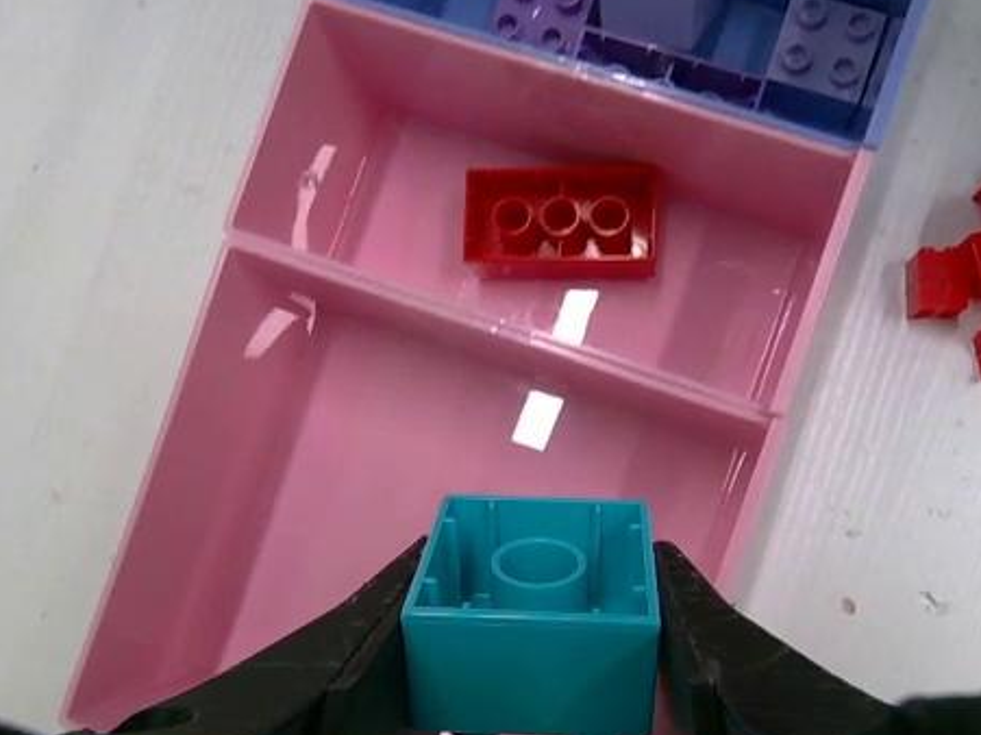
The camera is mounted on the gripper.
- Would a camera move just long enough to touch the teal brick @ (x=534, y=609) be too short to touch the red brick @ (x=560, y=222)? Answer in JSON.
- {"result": "yes"}
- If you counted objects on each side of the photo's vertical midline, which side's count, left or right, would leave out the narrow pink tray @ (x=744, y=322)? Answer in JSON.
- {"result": "left"}
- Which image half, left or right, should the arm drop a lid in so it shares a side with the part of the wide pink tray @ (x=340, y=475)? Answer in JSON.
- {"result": "left"}
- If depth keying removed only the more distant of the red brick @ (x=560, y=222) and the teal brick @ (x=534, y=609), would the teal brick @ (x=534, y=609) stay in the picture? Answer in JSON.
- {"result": "yes"}
